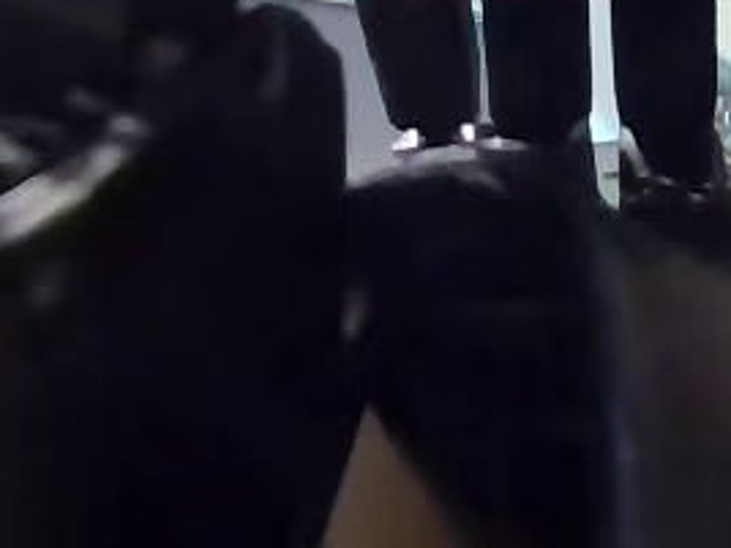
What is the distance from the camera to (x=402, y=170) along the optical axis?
0.081 meters

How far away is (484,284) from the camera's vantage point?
72 mm

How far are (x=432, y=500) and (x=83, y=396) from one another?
0.094 ft

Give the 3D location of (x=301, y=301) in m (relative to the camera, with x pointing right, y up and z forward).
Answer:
(-0.005, -0.002, 0.067)

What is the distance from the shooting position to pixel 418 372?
7.3 cm

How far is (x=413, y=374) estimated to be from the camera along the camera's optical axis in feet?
0.240

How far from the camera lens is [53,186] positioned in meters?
0.054

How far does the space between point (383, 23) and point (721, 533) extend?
0.078 m

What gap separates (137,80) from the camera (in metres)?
0.055

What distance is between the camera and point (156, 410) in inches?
2.39

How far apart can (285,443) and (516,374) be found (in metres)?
0.019

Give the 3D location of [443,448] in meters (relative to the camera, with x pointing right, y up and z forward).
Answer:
(0.007, -0.015, 0.070)

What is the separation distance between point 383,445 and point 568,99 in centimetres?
6.5

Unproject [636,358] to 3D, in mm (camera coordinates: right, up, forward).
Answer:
(21, -7, 62)

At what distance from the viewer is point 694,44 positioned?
4.05 inches

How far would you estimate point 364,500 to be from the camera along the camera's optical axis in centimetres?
7.4
